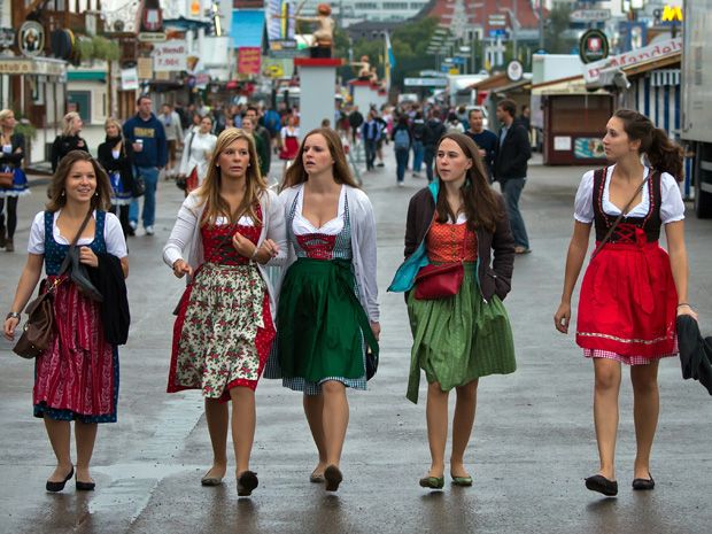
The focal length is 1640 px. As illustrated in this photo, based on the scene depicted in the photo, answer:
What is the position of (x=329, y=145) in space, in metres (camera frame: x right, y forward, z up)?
(-0.12, 7.33, 0.54)

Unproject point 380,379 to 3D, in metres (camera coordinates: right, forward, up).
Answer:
(0.16, 10.32, -0.71)

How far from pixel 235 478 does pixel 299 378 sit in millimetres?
527

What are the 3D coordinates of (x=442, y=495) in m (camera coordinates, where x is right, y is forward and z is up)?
(0.37, 7.07, -0.98)

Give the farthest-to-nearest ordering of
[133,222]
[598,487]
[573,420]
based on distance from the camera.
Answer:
1. [133,222]
2. [573,420]
3. [598,487]

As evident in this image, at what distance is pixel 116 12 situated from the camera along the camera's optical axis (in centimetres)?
5744

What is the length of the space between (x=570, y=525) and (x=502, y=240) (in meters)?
1.42

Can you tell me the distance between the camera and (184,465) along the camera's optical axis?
7.71 meters

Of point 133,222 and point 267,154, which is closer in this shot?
point 133,222

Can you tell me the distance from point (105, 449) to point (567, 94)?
35517mm

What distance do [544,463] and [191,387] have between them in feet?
5.63

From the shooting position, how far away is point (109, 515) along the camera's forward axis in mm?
6734

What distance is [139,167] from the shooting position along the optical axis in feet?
69.9

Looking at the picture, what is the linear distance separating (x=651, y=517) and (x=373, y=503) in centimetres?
116

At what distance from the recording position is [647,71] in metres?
30.4

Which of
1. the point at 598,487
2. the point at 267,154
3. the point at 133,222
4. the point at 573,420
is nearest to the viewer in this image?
the point at 598,487

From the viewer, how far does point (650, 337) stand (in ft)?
23.2

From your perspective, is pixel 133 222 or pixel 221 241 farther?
pixel 133 222

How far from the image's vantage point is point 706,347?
6887 mm

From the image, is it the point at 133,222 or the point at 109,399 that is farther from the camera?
the point at 133,222

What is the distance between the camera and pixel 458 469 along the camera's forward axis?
23.9ft

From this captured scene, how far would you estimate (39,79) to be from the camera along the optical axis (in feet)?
153

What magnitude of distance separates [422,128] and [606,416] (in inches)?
1155
